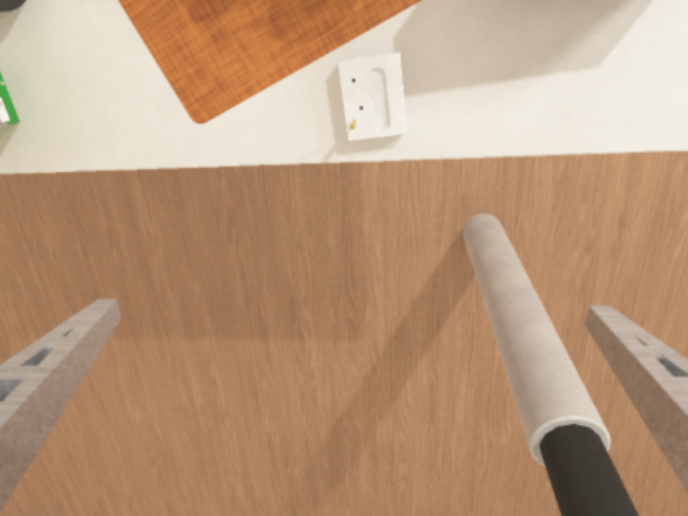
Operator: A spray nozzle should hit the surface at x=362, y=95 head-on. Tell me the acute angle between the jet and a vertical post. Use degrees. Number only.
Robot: 0
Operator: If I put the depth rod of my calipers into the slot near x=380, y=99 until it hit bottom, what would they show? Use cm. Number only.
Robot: 0.4
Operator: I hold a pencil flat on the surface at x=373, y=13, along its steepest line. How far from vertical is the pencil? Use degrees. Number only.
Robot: 90
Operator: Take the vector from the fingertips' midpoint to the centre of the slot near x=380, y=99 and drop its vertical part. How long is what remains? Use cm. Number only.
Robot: 0.8
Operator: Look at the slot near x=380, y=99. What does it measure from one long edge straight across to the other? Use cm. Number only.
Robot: 1.4
